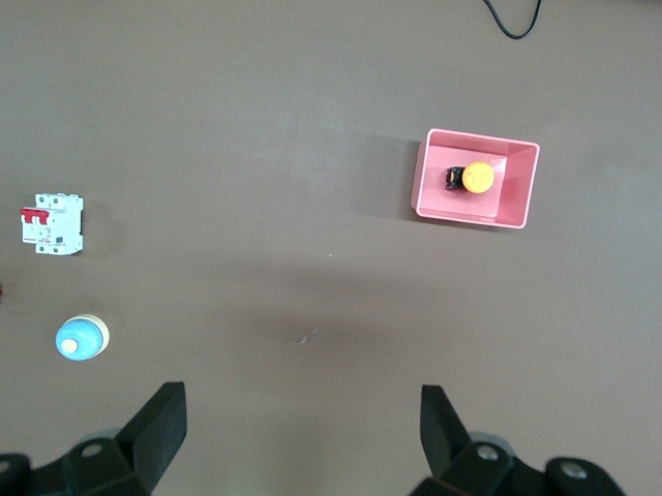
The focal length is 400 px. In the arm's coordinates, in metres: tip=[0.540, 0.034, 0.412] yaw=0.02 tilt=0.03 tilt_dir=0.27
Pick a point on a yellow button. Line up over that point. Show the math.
Yellow button: at (478, 178)
Where the gripper would land: (314, 259)
Gap right in the picture ≈ 0.201 m
Gap up in the picture ≈ 0.108 m
Picture right, in the arm's axes = (cos(yaw), sin(yaw)) = (cos(0.02), sin(0.02)) = (1.000, 0.020)
Picture up, in the arm's axes = (-sin(yaw), cos(yaw)) = (-0.020, 1.000)
Move = gap right × picture right + gap up × picture up = 0.201 × (1.000, 0.020) + 0.108 × (-0.020, 1.000) = (0.199, 0.112) m
New position = tip + move = (0.540, 0.034) + (0.199, 0.112) = (0.739, 0.146) m
Length of the move = √(0.199² + 0.112²) = 0.228 m
Lined up to begin with (within 0.02 m)? 0.228 ≥ 0.02, so no
